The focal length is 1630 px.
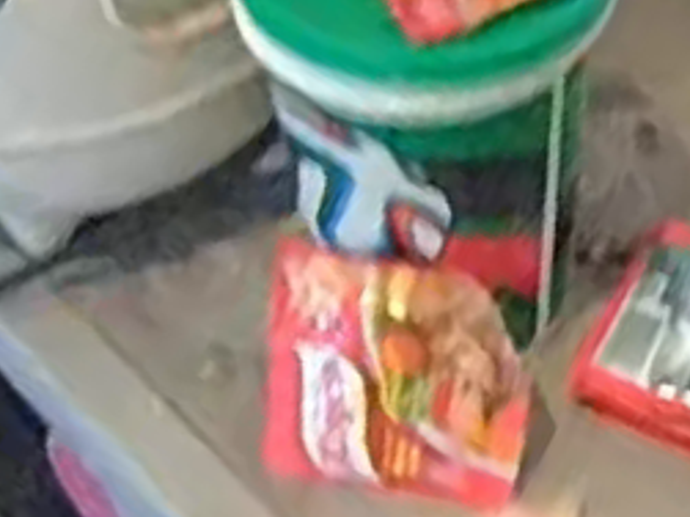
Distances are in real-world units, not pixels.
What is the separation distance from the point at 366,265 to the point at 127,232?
4.87 inches

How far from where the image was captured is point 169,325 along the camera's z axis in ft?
1.93

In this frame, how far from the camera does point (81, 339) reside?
2.001 ft

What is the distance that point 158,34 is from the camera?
52.4 cm

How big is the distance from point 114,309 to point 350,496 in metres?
0.13

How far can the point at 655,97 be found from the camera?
2.154 feet

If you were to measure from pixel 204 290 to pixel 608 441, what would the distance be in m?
0.16

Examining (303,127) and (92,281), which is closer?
(303,127)

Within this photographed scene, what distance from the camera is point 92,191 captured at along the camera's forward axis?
1.904 ft

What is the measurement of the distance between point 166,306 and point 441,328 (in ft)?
0.42

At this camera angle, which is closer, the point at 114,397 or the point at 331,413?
the point at 331,413

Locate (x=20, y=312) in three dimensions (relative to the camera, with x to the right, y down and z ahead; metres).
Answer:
(-0.120, 0.020, 0.611)

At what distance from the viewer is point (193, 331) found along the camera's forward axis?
1.923 ft

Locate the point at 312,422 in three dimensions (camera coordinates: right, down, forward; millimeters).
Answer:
(-11, 53, 533)

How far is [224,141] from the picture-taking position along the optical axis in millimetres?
575

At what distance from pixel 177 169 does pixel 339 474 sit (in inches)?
4.92

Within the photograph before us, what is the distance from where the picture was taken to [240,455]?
0.54 metres

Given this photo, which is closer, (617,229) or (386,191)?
(386,191)

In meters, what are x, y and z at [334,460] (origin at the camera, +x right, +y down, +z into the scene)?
(-0.003, 0.065, 0.534)

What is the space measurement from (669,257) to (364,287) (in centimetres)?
11.8

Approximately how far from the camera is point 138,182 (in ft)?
1.90
